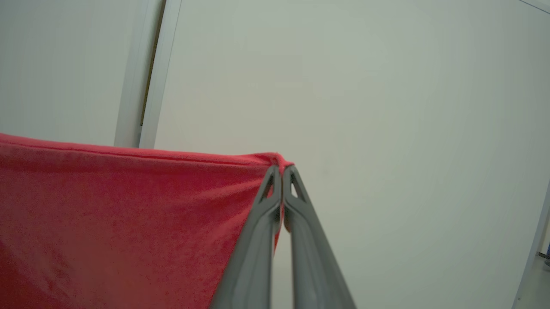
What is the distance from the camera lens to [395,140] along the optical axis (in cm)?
49.6

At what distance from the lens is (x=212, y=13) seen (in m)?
0.444

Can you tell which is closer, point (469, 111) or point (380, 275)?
point (469, 111)

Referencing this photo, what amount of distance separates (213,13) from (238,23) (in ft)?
0.184

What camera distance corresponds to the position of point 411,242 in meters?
0.511

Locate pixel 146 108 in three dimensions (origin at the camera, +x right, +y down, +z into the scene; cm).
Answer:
(-26.4, -9.3, 43.2)

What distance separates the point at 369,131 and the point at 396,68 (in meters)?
0.164

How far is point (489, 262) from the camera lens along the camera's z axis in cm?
53.7

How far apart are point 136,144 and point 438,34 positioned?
0.710 m

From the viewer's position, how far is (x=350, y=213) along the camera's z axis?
488 mm

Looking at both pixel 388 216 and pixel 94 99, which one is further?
pixel 388 216

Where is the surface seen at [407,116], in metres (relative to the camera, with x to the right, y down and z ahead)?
(0.312, -0.089, 0.496)

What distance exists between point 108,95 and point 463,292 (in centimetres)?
98.5

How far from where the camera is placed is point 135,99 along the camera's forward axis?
0.435 metres

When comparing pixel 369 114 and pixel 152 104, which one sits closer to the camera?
pixel 152 104

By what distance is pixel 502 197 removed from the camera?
20.13 inches

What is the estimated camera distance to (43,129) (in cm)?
41.0

